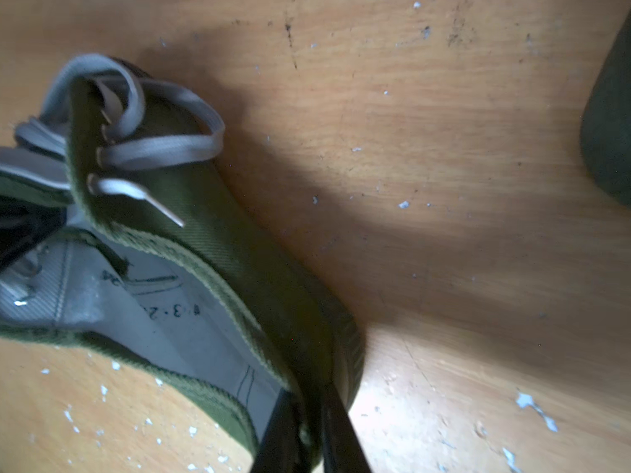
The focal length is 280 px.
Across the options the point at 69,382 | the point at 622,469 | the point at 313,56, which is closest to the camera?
the point at 622,469

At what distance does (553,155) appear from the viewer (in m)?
0.12

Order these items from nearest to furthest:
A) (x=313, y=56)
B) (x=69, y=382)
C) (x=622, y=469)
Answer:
(x=622, y=469), (x=313, y=56), (x=69, y=382)

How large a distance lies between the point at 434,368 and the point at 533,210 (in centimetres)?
7.5

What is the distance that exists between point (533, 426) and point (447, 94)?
136 mm

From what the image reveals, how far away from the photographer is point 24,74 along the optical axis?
0.27 m

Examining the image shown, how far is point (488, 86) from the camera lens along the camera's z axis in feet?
0.42

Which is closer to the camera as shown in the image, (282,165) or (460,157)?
(460,157)

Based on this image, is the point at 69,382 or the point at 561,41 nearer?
the point at 561,41

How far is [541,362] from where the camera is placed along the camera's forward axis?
4.64 inches

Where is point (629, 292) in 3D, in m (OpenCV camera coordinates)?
(0.115, 0.019, 0.110)

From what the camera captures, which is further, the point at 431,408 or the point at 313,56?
the point at 313,56

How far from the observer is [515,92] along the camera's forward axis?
0.406 ft

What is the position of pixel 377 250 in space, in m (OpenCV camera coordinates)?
(0.030, 0.006, 0.142)

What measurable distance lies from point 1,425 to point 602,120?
1.668 ft

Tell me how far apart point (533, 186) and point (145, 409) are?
266 millimetres

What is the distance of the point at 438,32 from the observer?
0.443 feet

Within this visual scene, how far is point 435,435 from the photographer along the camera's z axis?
5.14 inches

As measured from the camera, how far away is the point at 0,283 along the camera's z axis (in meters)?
0.12

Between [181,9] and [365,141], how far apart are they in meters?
0.17

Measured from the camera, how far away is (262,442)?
0.231ft

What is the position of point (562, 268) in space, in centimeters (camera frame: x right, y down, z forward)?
(9.7, 1.2, 11.7)

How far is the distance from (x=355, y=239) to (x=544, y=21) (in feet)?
0.37
